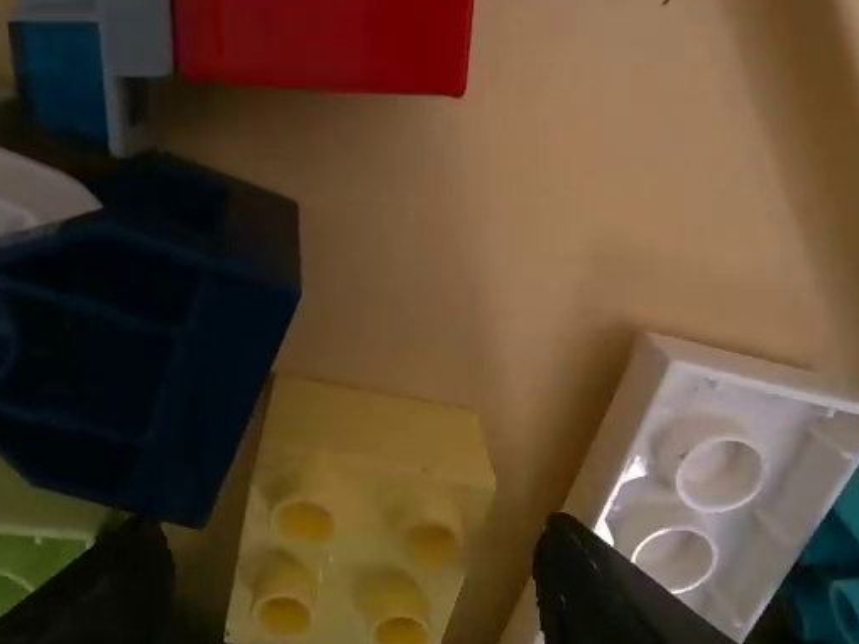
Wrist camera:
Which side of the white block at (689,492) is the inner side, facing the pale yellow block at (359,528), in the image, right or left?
left

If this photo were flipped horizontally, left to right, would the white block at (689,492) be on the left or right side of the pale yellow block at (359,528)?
left

